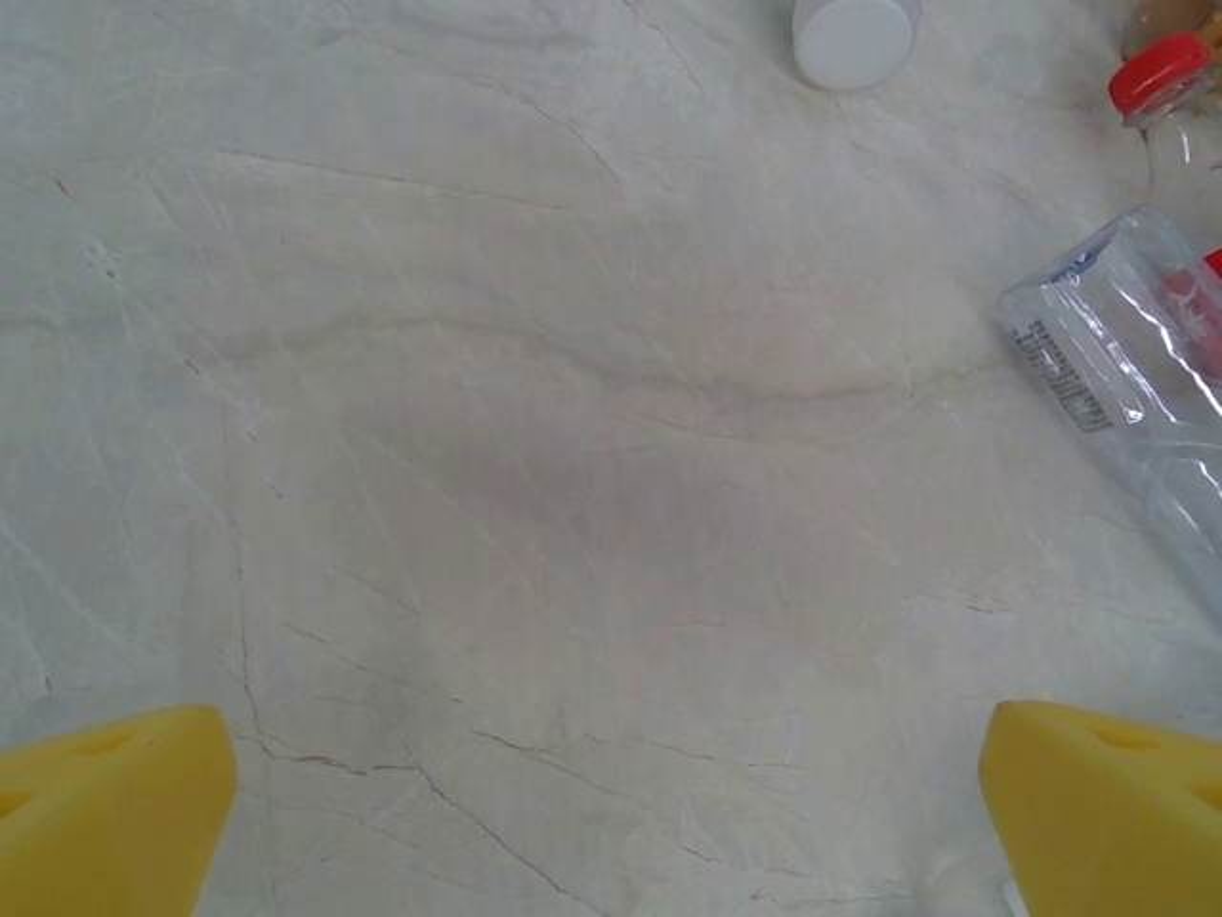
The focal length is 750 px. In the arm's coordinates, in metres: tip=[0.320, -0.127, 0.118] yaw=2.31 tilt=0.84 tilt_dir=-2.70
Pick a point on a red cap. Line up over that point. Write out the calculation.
Red cap: at (1173, 58)
Where the gripper would land: (477, 733)
Offset right in the image ~ 0.235 m
Offset up in the image ~ 0.232 m
Image right, in the arm's axes = (cos(yaw), sin(yaw)) = (cos(2.31), sin(2.31)) = (-0.674, 0.739)
Image up, in the arm's axes = (-sin(yaw), cos(yaw)) = (-0.739, -0.674)
Move = offset right * image right + offset up * image up = 0.235 * (-0.674, 0.739) + 0.232 * (-0.739, -0.674) = (-0.330, 0.017) m
New position = tip + move = (0.320, -0.127) + (-0.330, 0.017) = (-0.010, -0.110) m
Length of the move = sqrt((-0.330)**2 + 0.017**2) = 0.330 m
Already lined up (within 0.02 m)? 0.330 >= 0.02, so no
